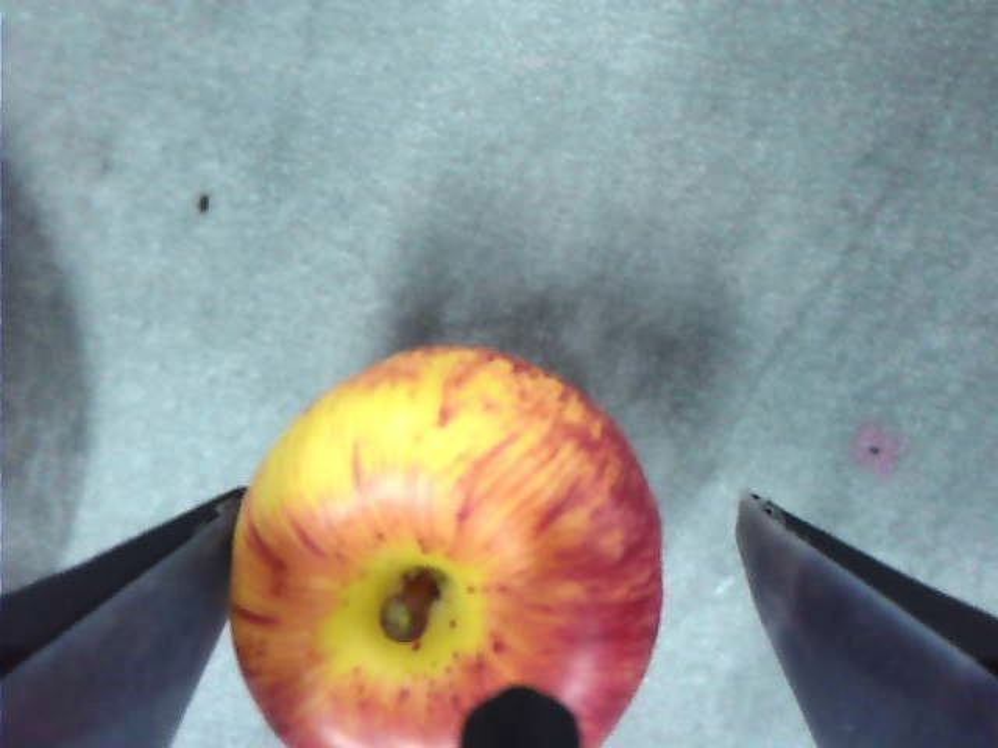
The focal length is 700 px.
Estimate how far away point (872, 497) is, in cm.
15.8
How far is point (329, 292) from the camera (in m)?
0.161
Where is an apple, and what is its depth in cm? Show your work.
Location: (448, 538)
Opposite edges: (234, 546), (660, 546)
Span in the image = 660 - 234 = 426 px
Real span ≈ 6.4 cm
Depth = focal length · real span / span in the image = 700 · 6.4 / 426 = 10.5 cm
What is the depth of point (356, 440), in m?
0.100
